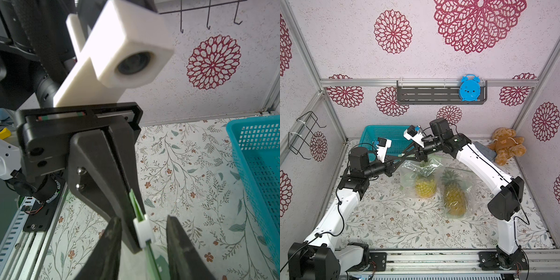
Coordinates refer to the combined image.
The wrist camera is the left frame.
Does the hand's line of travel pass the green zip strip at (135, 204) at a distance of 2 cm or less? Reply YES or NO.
YES
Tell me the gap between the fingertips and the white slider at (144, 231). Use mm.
~3 mm
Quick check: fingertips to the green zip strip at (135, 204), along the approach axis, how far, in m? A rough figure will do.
~0.01 m
